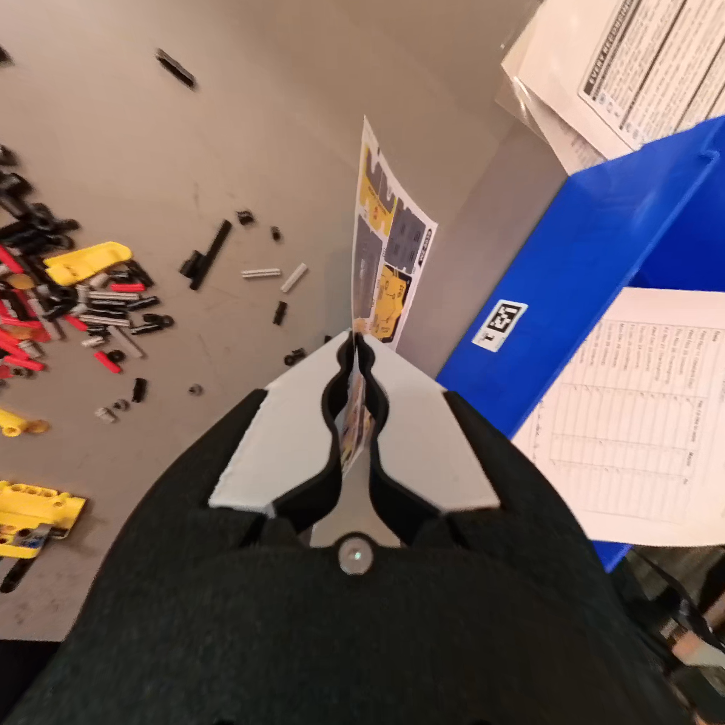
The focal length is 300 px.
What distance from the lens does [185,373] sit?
20.7 centimetres

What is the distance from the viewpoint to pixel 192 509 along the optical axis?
0.206 ft

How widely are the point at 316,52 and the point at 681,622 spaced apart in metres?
1.616

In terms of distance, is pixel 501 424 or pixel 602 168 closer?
pixel 501 424

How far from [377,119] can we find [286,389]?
0.620ft

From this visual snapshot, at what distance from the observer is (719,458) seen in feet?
0.828

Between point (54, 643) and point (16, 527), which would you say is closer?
point (16, 527)

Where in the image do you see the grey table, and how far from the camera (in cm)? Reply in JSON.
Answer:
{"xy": [274, 98], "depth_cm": 17.1}

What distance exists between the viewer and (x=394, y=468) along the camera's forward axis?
7.2cm

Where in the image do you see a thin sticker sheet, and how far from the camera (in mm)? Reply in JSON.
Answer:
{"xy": [388, 251], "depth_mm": 173}

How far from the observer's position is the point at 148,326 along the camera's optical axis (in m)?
0.189

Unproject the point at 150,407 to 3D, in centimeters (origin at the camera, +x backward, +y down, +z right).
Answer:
(-20.7, 3.1, -14.5)

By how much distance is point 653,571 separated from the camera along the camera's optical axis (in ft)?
7.573

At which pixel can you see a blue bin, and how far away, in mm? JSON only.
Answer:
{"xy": [580, 298], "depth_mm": 179}

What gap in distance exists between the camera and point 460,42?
18.9 cm

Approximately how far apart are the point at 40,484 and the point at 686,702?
8.610ft

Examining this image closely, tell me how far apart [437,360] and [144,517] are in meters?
0.235

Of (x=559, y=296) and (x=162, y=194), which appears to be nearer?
(x=162, y=194)

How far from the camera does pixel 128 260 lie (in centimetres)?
17.6

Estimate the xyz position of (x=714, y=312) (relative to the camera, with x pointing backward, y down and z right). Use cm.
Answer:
(-24.1, -4.0, 27.9)
